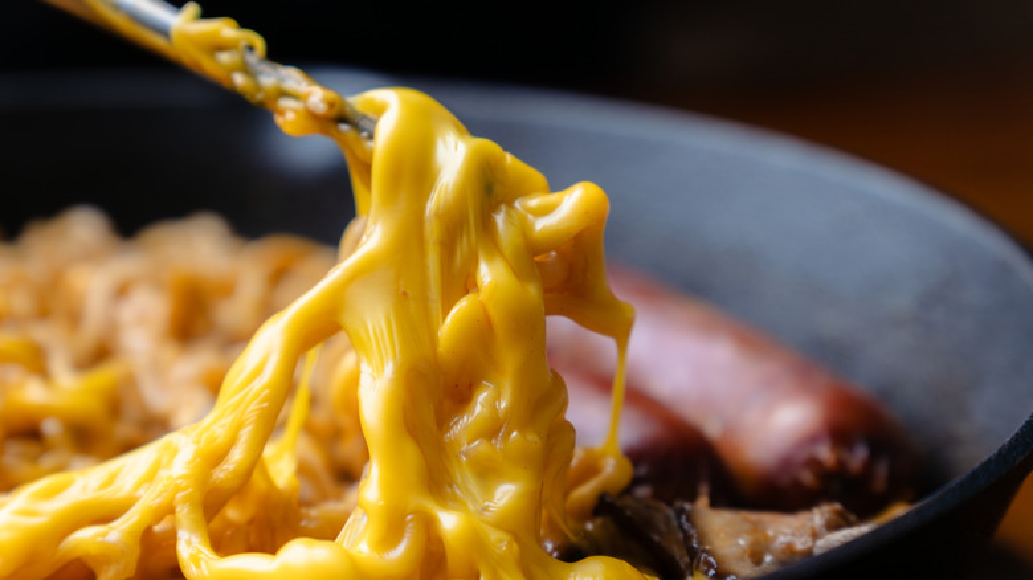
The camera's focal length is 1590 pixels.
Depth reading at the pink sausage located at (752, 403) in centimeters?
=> roughly 30 centimeters
